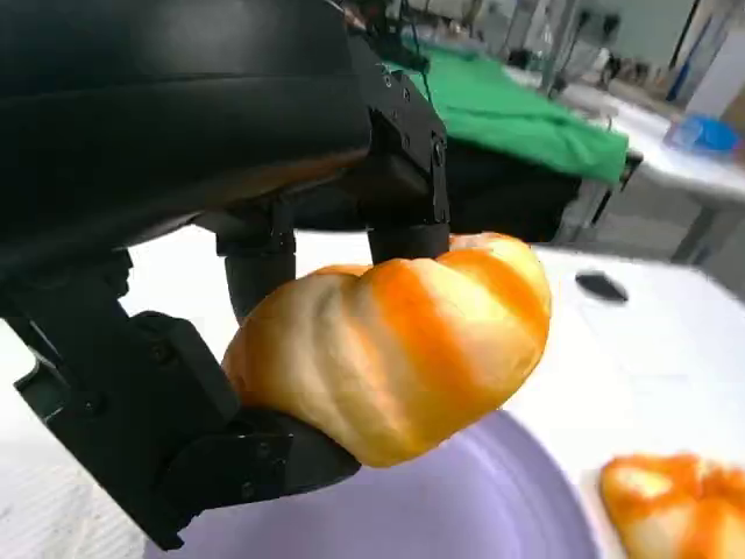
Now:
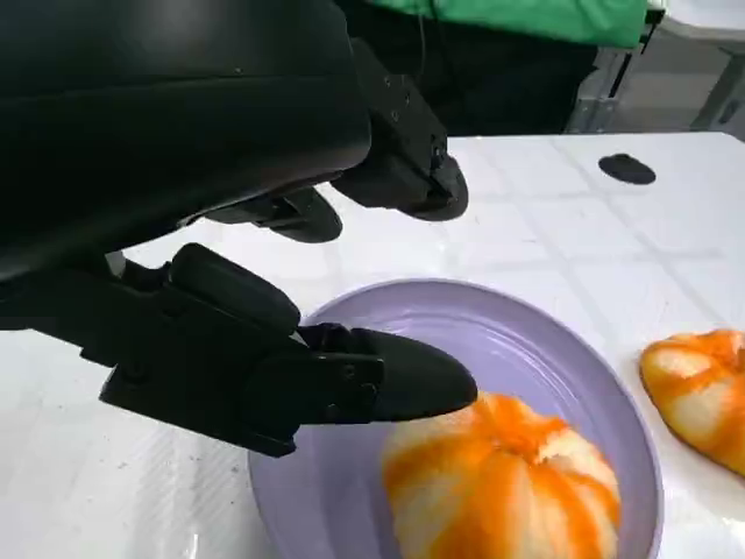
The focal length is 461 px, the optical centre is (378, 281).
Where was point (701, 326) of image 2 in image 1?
[662, 447]
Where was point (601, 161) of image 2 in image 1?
[578, 276]
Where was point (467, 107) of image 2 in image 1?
[457, 213]
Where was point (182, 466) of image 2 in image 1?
[80, 520]
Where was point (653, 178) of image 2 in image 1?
[627, 299]
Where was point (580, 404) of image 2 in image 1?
[531, 512]
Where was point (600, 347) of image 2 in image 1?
[559, 456]
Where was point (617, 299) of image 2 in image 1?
[581, 409]
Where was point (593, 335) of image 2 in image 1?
[553, 442]
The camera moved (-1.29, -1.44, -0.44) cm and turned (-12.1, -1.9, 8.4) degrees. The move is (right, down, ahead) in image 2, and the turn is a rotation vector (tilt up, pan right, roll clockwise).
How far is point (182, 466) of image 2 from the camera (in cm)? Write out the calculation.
Same point in image 1: (80, 520)
Lens distortion: small
With the camera's turn undone = (80, 520) rotated by (12.1, 1.9, -8.4) degrees = (153, 439)
Shift in x = 153 - 182 = -29 px
Pixels from centre = 153 - 378 = -225 px
Depth = (focal length * move right - pixels from centre * move ahead) / shift = (461 * (-1.29) - (-225) * (-0.44)) / (-29) = (-594.69 - 99) / (-29) = -693.69 / (-29) = 23.9 cm
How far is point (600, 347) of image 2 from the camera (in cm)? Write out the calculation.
Same point in image 1: (559, 456)
Lens distortion: small
With the camera's turn undone = (559, 456) rotated by (12.1, 1.9, -8.4) degrees = (583, 326)
Shift in y = 326 - 347 = -21 px
Pixels from centre = 326 - 281 = 45 px
Depth = (focal length * move down - pixels from centre * move ahead) / shift = (461 * (-1.44) - 45 * (-0.44)) / (-21) = (-663.84 - (-19.8)) / (-21) = -644.04 / (-21) = 30.7 cm
